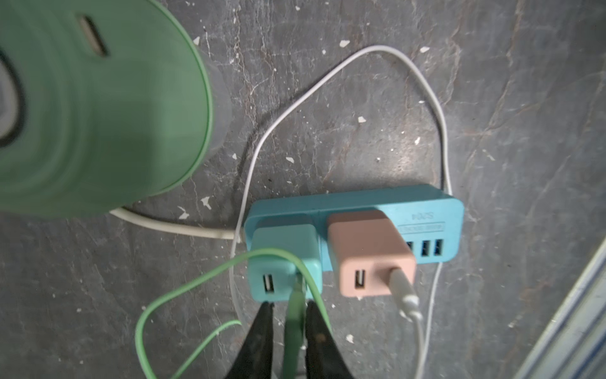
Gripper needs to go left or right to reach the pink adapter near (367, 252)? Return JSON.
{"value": "right"}

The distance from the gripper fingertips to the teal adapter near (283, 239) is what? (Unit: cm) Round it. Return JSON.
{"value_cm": 4}

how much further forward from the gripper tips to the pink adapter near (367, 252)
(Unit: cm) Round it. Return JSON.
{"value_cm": 2}

